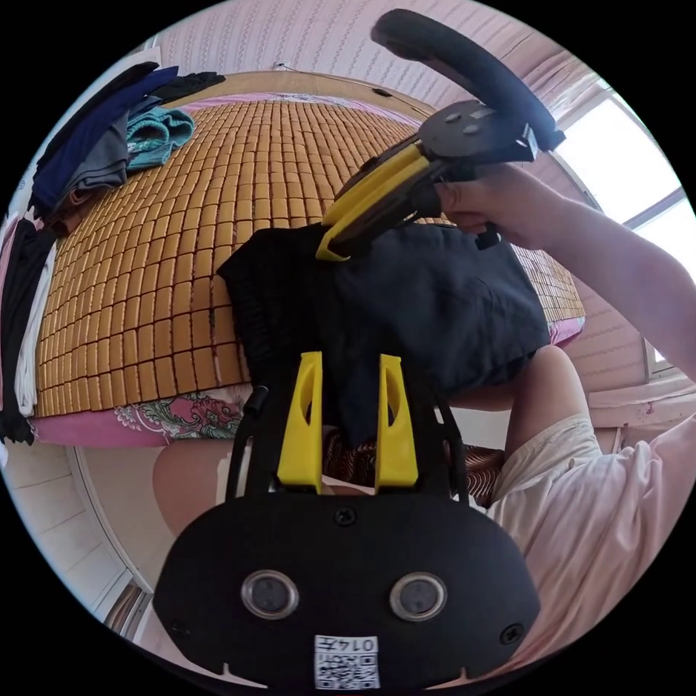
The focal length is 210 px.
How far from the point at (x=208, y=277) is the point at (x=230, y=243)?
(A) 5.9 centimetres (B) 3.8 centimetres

A

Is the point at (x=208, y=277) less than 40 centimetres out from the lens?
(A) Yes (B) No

A

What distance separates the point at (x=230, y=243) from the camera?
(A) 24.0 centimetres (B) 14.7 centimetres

A

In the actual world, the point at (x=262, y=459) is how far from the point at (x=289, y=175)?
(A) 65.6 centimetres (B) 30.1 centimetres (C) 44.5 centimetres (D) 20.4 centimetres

C

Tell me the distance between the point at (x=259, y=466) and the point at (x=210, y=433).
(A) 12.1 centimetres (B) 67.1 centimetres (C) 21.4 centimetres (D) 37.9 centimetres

C

